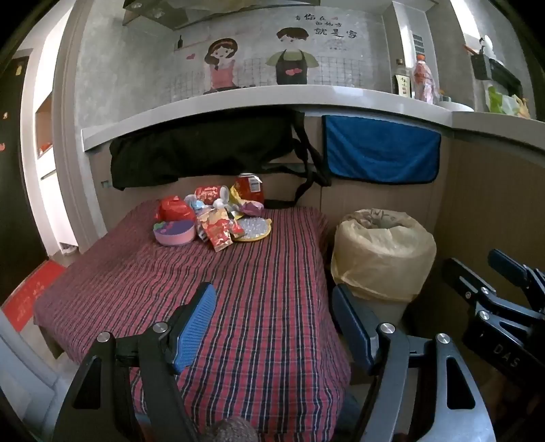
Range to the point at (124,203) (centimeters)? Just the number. 68.3
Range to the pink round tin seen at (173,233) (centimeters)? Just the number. 40.7
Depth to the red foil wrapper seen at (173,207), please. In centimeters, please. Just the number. 44.4
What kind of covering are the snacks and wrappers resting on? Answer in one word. Tablecloth
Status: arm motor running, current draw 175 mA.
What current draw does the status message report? The status message reports a current draw of 175 mA.
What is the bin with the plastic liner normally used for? It is used for collecting rubbish.
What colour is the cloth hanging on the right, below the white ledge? Blue with a dark edge
